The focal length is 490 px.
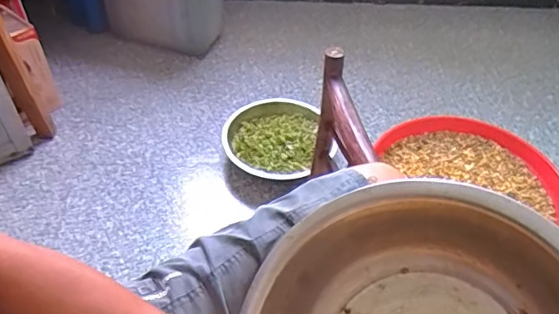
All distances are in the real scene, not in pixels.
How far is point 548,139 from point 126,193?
113.5cm

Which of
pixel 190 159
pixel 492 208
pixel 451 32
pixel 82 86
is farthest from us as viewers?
pixel 451 32

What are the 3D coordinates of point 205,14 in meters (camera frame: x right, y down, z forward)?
(-0.209, -0.405, 1.443)

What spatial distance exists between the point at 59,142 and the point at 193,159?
32.5cm

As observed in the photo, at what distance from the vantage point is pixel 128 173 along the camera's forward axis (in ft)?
3.869

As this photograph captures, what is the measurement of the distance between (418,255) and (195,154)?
791 millimetres

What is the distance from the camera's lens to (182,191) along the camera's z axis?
1.157 meters

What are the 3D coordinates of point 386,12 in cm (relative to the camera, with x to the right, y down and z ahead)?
(38.0, -51.2, 177.5)

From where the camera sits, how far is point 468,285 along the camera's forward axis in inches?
20.62

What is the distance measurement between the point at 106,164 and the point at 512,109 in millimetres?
1144

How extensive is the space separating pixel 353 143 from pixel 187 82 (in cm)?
76.1

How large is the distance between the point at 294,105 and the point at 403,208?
32.31 inches

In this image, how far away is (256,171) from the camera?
1161 millimetres

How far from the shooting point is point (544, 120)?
1.423 meters

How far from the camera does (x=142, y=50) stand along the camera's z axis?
1.500m

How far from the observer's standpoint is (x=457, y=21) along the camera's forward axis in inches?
70.89

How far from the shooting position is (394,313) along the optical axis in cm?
53.8

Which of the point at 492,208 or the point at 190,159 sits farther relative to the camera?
the point at 190,159

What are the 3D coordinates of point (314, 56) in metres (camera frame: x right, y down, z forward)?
(0.108, -0.312, 1.553)

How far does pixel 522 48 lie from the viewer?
5.497 feet

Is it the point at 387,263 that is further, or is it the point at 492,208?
the point at 387,263

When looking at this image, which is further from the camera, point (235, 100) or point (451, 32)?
point (451, 32)

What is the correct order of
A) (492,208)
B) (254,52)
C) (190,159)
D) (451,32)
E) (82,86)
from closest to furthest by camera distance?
1. (492,208)
2. (190,159)
3. (82,86)
4. (254,52)
5. (451,32)
